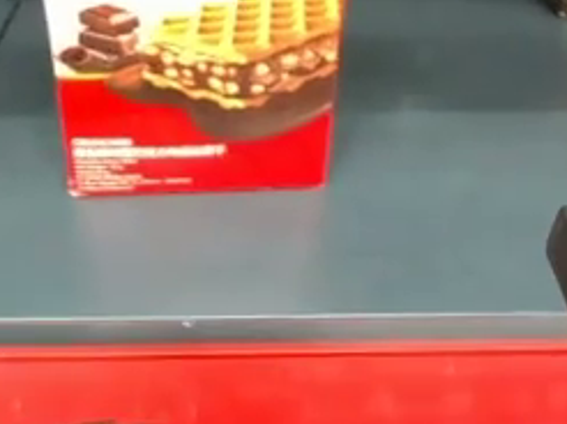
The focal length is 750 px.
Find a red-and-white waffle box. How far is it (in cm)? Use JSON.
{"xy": [190, 5], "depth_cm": 23.3}
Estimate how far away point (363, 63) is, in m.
0.364
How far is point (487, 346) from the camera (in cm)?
21.8
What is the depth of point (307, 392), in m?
0.222
